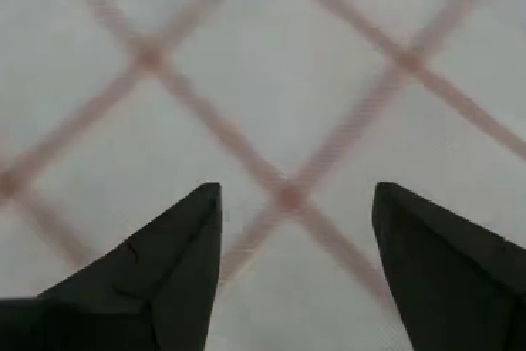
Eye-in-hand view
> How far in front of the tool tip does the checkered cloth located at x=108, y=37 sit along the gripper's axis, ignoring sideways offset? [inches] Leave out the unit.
2.8
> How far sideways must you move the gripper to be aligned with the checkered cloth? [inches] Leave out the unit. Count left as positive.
2.6
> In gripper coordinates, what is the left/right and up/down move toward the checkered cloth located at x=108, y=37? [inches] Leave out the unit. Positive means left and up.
2.6, 1.1
